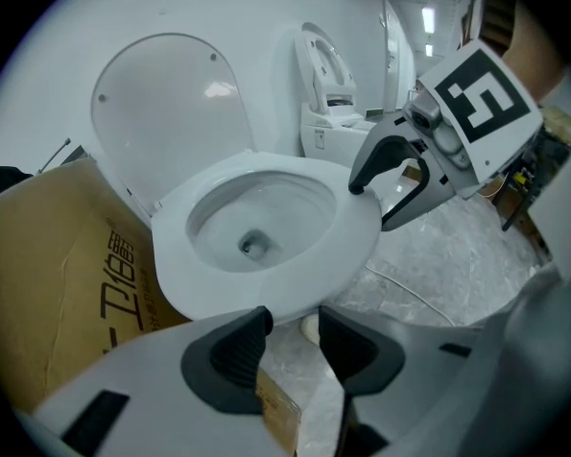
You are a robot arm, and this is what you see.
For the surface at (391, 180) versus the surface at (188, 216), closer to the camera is the surface at (188, 216).
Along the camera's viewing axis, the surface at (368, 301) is 48.4cm out.
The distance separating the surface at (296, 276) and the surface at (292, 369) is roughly 48.8cm.
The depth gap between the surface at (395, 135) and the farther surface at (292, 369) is 24.9cm.
